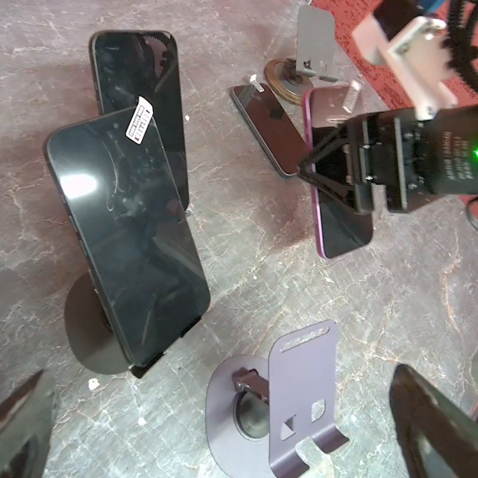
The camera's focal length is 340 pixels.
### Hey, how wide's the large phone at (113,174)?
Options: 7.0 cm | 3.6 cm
7.0 cm

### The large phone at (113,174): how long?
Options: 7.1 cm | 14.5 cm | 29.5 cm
14.5 cm

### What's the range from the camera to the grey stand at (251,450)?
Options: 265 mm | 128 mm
265 mm

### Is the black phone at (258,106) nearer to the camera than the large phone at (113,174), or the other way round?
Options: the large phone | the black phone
the large phone

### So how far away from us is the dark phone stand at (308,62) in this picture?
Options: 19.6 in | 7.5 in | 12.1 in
19.6 in

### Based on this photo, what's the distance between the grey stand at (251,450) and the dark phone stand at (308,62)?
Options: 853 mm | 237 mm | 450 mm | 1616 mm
450 mm

